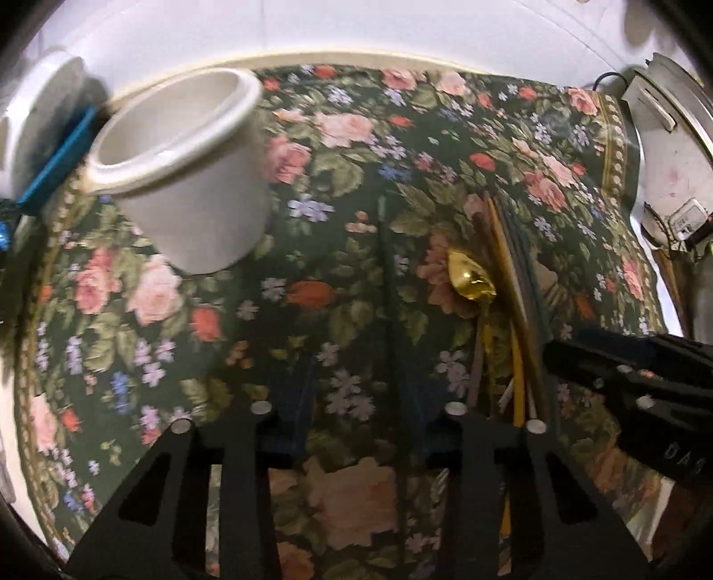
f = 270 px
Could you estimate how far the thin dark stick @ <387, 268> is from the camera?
0.162m
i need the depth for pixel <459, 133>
0.234m
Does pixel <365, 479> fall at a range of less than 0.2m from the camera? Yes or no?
Yes
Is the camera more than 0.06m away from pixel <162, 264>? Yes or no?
Yes
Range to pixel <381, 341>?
0.144m
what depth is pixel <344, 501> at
0.108m
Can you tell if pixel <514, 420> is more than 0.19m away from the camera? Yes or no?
No
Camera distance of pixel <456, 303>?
0.158m
